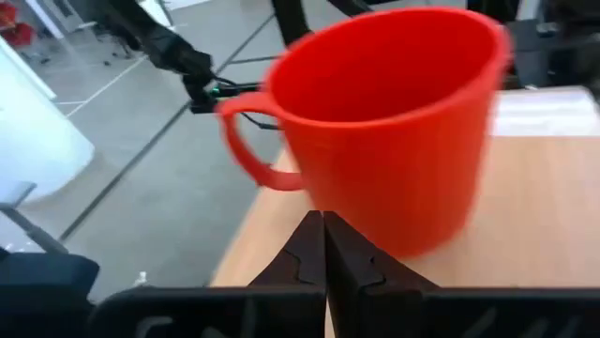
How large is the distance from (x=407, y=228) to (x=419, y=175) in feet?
0.105

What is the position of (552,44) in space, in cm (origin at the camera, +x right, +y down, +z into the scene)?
(33.5, -16.6, 39.3)

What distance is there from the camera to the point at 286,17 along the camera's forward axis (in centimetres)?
43.9

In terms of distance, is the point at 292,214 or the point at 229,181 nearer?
the point at 292,214

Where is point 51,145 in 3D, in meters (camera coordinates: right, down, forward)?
(-1.825, -0.188, 2.218)

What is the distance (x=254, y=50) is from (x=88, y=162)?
6.192 feet

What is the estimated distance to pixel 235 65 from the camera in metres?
3.046

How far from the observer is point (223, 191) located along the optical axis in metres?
1.760

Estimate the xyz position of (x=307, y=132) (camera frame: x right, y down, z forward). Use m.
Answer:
(0.003, -0.013, 0.105)

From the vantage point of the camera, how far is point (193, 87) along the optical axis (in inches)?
23.78

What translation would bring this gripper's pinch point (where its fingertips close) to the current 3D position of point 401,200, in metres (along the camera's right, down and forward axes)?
(0.029, -0.007, 0.006)

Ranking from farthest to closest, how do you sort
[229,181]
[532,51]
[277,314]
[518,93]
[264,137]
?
[264,137], [229,181], [532,51], [518,93], [277,314]

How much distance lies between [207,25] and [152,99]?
5.656 ft

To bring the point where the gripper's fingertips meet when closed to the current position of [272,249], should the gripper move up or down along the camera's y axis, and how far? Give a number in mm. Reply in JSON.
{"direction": "down", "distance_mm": 27}

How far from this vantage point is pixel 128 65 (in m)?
3.938

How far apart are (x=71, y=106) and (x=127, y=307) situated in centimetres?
439.9

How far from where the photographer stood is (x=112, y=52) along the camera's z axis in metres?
4.504

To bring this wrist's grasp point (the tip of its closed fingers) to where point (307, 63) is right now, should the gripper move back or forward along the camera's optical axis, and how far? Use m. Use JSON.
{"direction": "forward", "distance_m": 0.040}

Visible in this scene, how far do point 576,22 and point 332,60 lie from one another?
15.52 inches

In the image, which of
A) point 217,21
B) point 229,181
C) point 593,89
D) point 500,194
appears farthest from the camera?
point 217,21

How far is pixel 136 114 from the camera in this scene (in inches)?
113.86

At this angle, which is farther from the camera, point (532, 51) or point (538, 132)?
point (532, 51)

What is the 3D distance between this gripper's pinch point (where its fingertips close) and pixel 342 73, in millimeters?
83

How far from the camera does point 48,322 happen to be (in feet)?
2.189

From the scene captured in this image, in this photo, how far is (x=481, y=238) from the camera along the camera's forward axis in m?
0.146

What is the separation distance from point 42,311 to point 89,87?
382.3 centimetres
